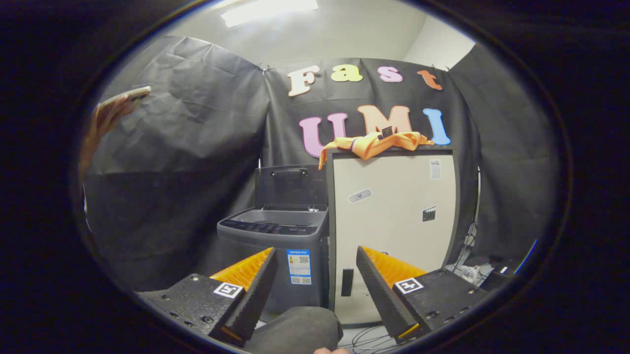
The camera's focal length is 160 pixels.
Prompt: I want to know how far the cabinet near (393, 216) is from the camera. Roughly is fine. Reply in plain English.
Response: Around 374 mm.

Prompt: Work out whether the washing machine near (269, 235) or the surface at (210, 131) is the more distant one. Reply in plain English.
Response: It's the surface at (210, 131).

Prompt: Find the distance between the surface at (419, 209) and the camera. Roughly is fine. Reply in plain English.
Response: Roughly 363 mm from the viewpoint.

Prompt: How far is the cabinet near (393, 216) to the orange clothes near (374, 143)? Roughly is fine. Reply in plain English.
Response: approx 214 mm

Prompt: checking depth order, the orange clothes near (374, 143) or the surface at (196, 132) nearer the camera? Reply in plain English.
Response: the orange clothes near (374, 143)

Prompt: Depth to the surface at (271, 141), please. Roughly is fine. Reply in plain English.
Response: About 979 mm.

